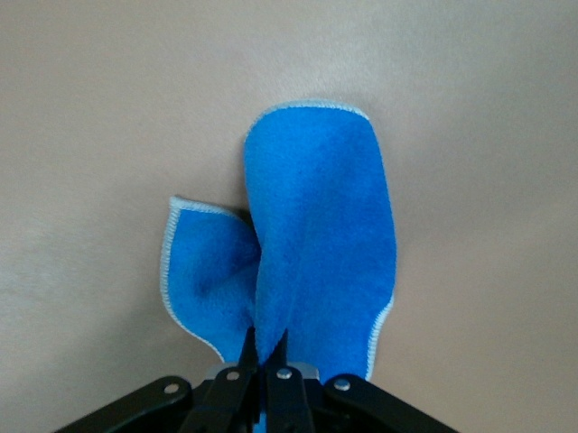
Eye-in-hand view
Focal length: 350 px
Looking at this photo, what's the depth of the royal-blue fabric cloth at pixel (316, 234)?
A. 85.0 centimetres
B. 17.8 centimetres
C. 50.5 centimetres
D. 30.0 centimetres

B.

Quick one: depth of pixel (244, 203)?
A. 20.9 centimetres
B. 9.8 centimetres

A.

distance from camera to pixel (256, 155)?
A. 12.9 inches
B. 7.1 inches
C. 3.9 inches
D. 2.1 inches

B.

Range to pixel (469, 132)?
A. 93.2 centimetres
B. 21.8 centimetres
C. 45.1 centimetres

B.

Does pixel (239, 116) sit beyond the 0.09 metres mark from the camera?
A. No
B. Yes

B.

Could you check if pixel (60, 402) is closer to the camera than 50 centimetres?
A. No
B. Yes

B.

